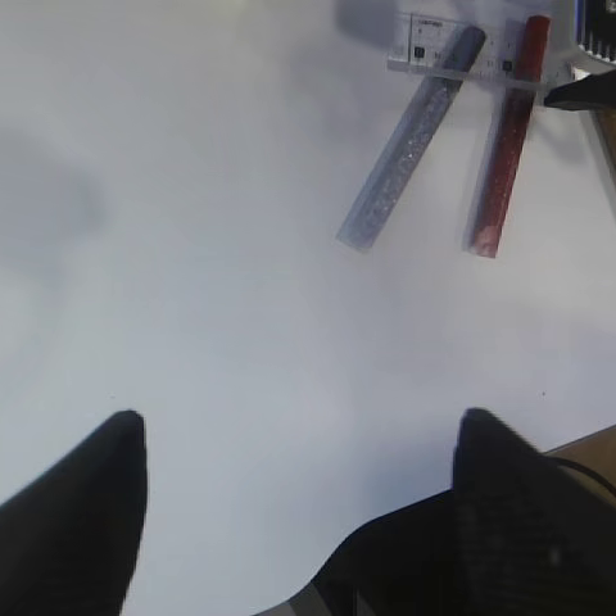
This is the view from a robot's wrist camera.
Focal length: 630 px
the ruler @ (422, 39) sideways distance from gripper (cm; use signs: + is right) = 6.6
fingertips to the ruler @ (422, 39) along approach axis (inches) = 10.2
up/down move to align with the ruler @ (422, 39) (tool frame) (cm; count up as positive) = 7.4
